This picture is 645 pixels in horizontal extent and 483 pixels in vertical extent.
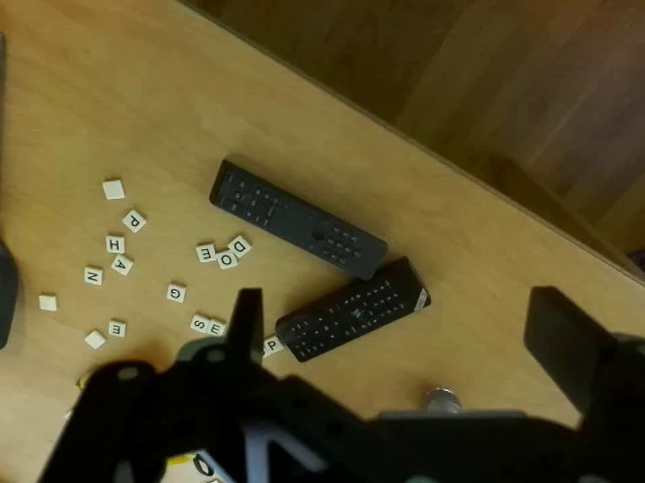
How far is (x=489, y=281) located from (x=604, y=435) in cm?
44.8

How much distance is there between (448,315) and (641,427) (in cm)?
45.8

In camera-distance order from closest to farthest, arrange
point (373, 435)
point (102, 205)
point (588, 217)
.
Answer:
point (373, 435) → point (102, 205) → point (588, 217)

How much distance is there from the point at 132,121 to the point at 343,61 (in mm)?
828

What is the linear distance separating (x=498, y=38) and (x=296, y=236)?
3.050 feet

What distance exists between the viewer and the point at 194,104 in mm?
464

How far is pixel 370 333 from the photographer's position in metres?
0.55

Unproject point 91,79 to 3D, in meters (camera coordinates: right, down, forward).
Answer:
(-0.220, -0.154, 0.462)

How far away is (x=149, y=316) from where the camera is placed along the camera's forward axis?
1.873 feet

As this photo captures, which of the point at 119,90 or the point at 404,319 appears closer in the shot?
the point at 119,90

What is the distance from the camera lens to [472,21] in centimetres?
115.0

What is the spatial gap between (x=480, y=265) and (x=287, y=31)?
895 mm

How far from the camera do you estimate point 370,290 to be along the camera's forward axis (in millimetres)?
502

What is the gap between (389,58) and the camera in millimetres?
1193

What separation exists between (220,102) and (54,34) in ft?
0.54

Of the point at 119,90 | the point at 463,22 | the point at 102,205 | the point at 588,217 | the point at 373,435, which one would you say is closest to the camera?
the point at 373,435

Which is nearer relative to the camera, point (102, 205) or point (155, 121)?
point (155, 121)

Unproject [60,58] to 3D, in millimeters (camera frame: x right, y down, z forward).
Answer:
(-247, -173, 456)

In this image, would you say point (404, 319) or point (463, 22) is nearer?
point (404, 319)

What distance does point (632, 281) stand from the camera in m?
0.50

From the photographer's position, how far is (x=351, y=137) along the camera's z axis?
1.522 feet

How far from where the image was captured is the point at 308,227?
18.87 inches

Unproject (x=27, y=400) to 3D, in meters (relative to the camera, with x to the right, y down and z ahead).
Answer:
(-0.397, 0.215, 0.647)
